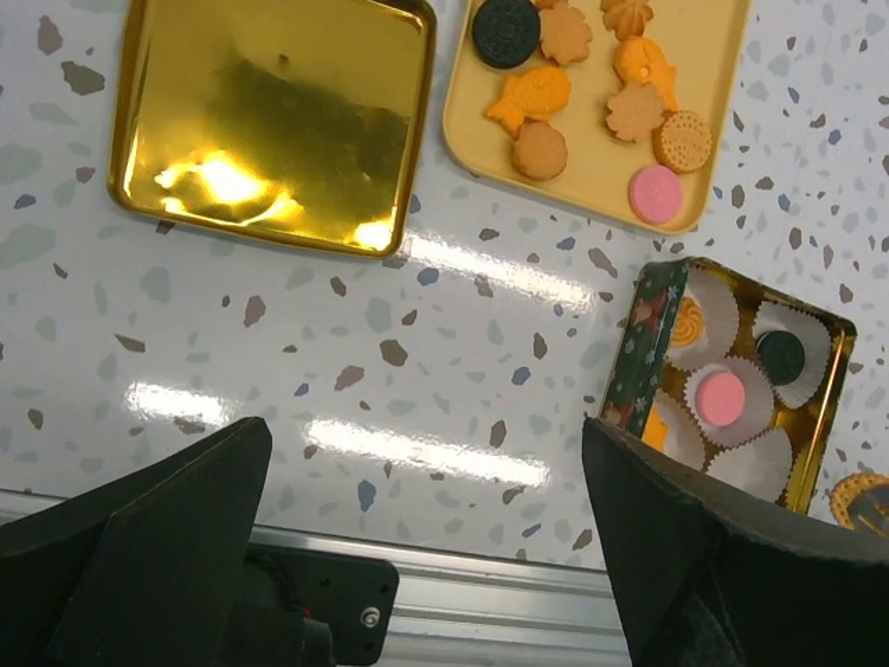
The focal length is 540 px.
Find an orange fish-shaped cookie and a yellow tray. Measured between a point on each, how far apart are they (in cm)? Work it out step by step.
Orange fish-shaped cookie: at (532, 96), depth ≈ 37.0 cm
Yellow tray: at (270, 121), depth ≈ 33.9 cm
Offset across the image ≈ 17.2 cm
Depth offset = 37.0 - 33.9 = 3.1 cm
Distance = √(offset across the image² + depth offset²) = √(17.2² + 3.1²) = 17.5 cm
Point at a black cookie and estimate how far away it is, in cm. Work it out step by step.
Pixel: (504, 24)
Edges: (472, 34), (539, 34)
Apparent size = 539 - 472 = 67 px
Physical size ≈ 4.5 cm
Depth = focal length · physical size / apparent size = 540 · 4.5 / 67 = 36.3 cm
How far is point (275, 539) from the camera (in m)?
0.354
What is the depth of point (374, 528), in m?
0.373
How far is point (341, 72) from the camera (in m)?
0.349
